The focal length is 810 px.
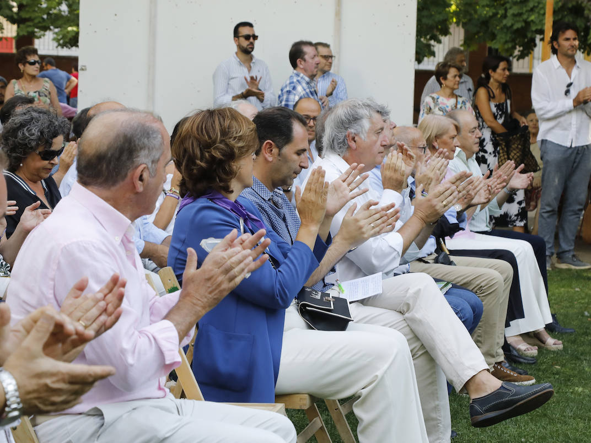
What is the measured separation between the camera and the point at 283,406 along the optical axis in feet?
9.45

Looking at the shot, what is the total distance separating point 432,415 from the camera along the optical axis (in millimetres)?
3860

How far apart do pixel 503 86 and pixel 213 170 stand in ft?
22.2

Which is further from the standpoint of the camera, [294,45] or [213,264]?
[294,45]

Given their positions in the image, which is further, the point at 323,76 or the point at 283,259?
the point at 323,76

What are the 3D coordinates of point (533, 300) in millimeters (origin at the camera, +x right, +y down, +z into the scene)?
(1708, 564, 5786)

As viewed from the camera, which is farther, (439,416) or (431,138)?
(431,138)

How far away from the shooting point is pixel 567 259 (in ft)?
30.1

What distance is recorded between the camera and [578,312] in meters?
7.04

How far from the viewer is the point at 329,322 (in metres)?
3.53

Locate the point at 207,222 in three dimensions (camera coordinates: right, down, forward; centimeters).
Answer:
(-32, 0, 296)

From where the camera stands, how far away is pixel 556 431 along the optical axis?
4.23 meters

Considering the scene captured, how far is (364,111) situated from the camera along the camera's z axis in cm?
457

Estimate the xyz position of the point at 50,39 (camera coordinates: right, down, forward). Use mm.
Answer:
(-7885, -5861, 26329)

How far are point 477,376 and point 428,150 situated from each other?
2488mm

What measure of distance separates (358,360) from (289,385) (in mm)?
289

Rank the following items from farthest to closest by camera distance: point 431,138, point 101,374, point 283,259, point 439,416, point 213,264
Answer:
point 431,138 > point 439,416 > point 283,259 > point 213,264 > point 101,374

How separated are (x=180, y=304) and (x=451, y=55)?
27.6ft

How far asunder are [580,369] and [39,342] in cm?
460

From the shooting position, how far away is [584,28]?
1796 cm

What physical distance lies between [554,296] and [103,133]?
20.3 feet

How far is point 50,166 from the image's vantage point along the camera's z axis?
4.26 metres

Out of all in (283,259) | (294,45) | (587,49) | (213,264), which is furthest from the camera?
(587,49)
